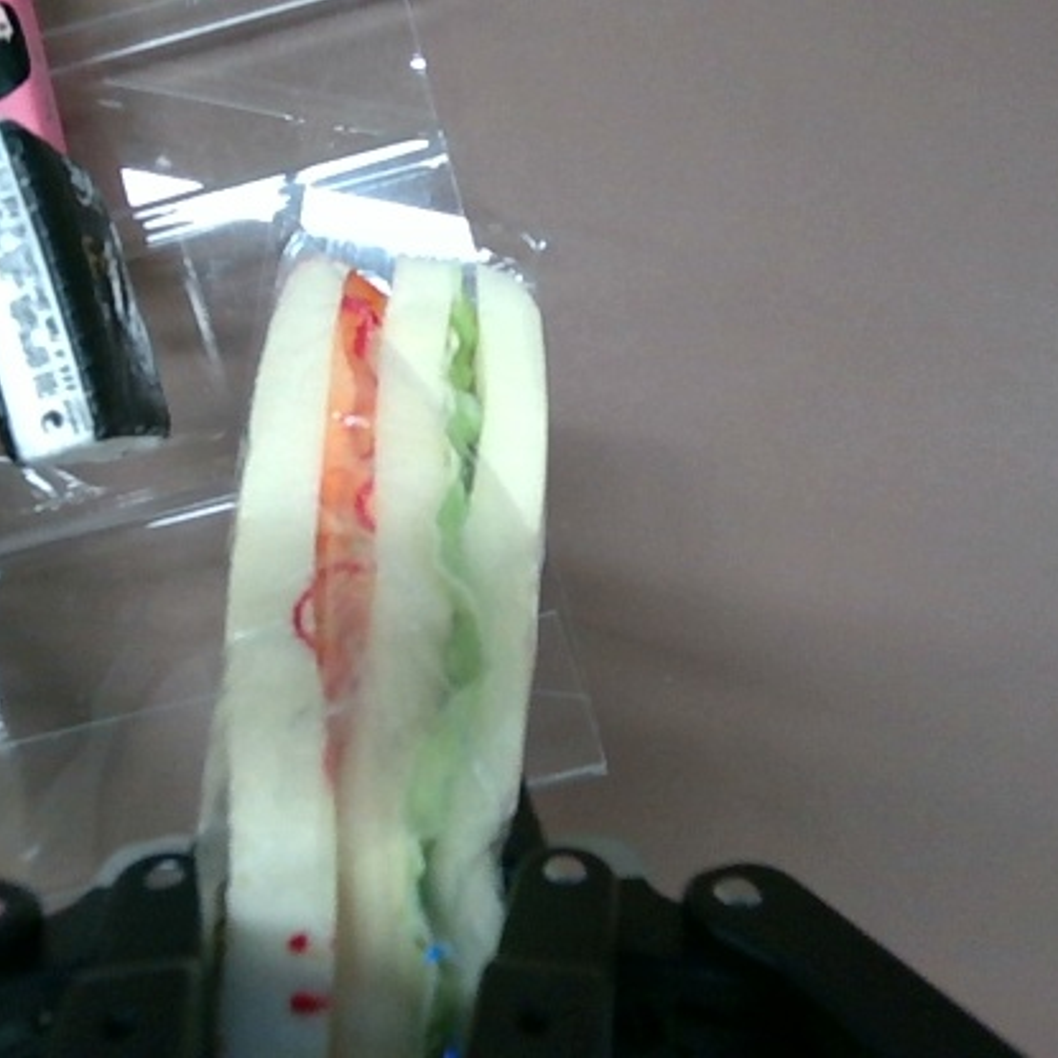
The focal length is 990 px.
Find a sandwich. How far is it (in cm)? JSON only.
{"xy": [391, 523], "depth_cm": 12.7}
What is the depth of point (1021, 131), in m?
0.34
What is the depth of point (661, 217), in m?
0.35
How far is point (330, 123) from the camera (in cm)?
35.2
